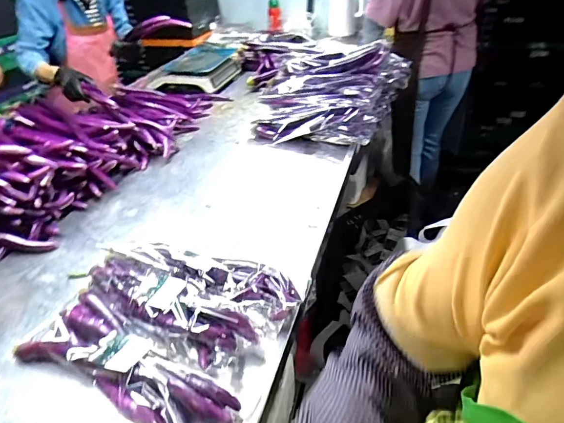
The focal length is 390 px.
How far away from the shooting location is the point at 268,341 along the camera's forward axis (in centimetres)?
66.1

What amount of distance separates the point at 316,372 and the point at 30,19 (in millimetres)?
1535

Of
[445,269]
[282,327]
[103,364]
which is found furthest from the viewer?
[282,327]

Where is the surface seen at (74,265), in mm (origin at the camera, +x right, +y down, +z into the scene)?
(-447, 118, 842)

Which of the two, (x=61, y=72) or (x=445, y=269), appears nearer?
(x=445, y=269)

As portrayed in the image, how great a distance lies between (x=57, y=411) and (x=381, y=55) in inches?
55.92

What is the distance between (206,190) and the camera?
4.201ft

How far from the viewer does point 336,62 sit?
4.715ft

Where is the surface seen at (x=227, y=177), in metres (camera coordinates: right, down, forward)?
(-0.184, -0.114, 1.313)

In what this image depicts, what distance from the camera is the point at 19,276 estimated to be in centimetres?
83.3

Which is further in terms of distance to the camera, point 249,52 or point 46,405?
point 249,52

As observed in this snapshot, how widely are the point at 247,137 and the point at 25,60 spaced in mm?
808

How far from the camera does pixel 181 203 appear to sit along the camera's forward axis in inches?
48.70

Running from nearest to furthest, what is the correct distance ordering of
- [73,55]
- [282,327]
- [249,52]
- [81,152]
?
1. [282,327]
2. [81,152]
3. [73,55]
4. [249,52]

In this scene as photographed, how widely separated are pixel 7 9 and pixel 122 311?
1.778 meters

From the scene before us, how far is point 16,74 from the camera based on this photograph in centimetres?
199.8

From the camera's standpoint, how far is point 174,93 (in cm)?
167.3

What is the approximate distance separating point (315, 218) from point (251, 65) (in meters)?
1.013

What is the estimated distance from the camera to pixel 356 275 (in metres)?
1.542

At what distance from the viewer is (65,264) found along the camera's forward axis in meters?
0.847

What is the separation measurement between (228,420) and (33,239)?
2.164ft

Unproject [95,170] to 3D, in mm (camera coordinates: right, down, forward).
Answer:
(-494, -110, 1035)

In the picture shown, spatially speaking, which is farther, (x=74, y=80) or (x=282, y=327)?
(x=74, y=80)
